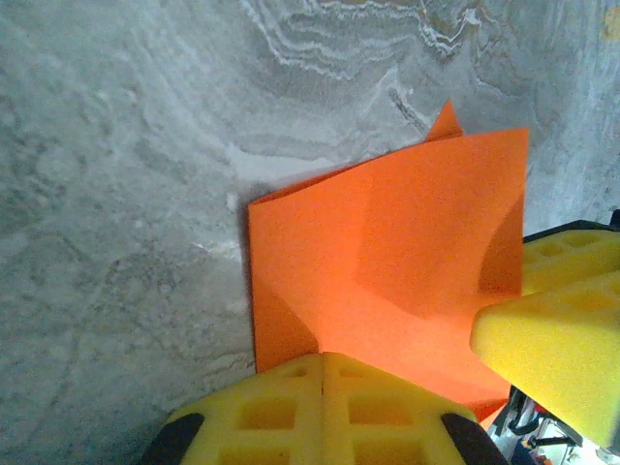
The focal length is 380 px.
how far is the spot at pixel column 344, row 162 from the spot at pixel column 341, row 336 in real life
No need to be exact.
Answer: My estimate is 4cm.
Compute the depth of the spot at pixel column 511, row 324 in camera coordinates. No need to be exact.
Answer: Maybe 11cm.
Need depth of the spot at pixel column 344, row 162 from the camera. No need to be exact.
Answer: It's roughly 8cm from the lens.
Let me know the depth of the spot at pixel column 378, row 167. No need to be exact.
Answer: I'd estimate 9cm.
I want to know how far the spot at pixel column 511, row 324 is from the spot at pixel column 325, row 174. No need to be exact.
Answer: My estimate is 7cm.
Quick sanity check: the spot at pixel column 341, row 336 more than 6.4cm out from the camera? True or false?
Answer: True
